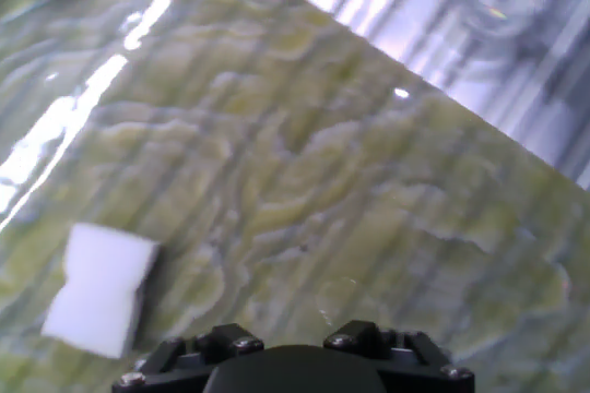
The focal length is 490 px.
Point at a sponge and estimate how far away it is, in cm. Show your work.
Pixel: (92, 321)
Edges: (83, 349), (118, 230)
Span in the image = sqrt((118 - 83)^2 + (349 - 230)^2) = 124 px
Actual span ≈ 10.3 cm
Depth = focal length * actual span / span in the image = 490 * 10.3 / 124 = 40.7 cm
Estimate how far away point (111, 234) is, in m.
0.419
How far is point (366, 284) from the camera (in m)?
0.434
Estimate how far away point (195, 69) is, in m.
0.456
